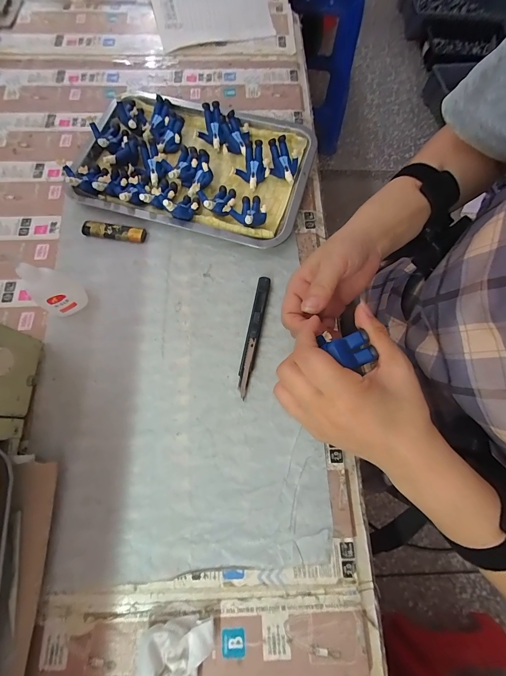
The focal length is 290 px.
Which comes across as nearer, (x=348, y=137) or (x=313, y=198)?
(x=313, y=198)

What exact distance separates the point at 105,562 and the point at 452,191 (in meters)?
0.482

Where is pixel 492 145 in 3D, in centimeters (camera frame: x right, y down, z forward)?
(20.6, -16.6, 24.7)

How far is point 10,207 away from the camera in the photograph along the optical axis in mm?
394

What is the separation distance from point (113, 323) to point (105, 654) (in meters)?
0.308

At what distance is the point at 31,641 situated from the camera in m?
0.247

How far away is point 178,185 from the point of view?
0.395 metres

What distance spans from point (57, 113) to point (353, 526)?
2.231 feet

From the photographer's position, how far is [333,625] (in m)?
0.251

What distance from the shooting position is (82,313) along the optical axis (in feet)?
1.142

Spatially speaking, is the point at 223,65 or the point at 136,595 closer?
the point at 136,595

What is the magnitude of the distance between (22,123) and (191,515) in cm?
59.9

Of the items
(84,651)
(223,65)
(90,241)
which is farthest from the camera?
(223,65)

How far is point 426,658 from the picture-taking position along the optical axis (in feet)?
2.265

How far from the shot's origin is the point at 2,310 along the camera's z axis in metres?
0.351

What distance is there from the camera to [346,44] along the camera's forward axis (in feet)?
3.571

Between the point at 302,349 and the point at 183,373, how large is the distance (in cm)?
17.4

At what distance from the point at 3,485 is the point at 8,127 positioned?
0.503 metres

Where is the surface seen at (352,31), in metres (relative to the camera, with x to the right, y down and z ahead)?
(0.360, -1.109, 1.040)

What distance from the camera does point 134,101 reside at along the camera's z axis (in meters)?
0.426

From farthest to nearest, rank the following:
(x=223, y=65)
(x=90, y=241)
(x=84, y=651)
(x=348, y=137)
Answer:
(x=348, y=137)
(x=223, y=65)
(x=90, y=241)
(x=84, y=651)

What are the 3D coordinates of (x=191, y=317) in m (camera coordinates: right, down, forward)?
(-0.075, -0.024, 0.347)

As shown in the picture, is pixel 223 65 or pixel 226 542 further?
pixel 223 65
